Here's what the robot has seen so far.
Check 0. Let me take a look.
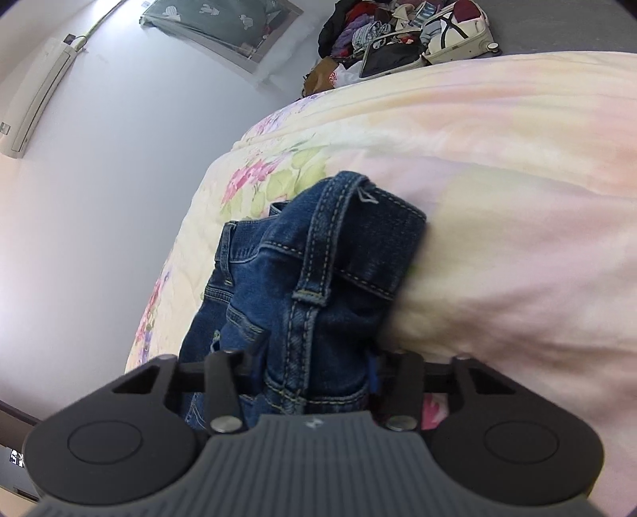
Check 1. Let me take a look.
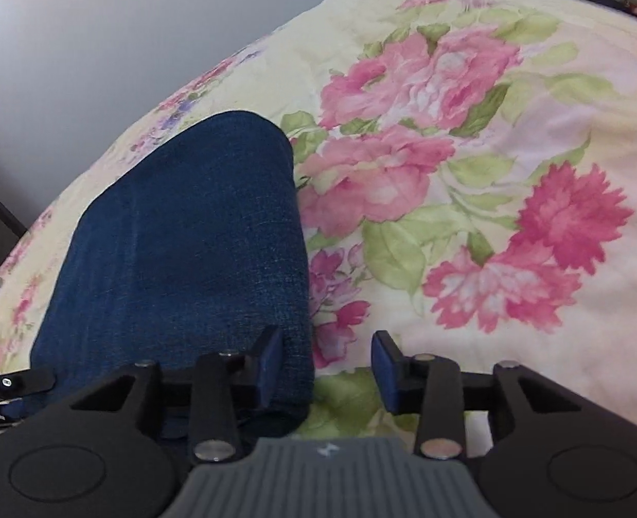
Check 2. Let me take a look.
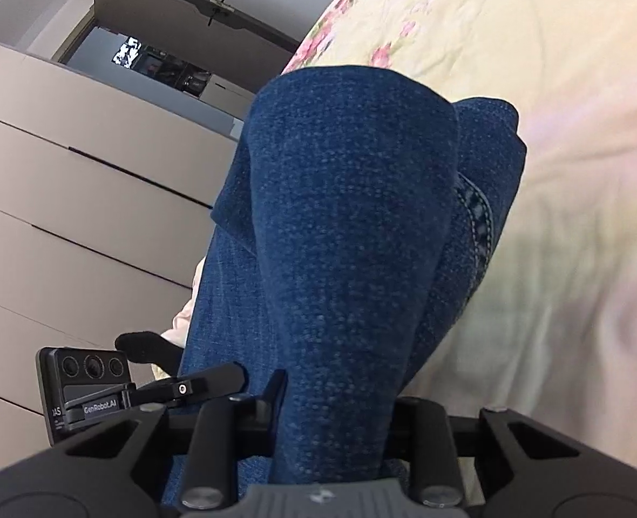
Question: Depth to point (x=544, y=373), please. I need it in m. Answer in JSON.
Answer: {"result_m": 0.19}

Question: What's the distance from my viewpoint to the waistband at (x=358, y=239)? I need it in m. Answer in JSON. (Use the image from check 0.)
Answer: {"result_m": 0.11}

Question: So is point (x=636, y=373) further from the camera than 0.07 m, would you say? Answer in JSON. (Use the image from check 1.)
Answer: {"result": true}

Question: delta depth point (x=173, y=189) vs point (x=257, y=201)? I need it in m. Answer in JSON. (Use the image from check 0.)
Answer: {"result_m": 1.50}

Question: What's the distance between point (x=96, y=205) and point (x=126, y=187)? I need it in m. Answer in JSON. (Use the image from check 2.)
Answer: {"result_m": 0.18}

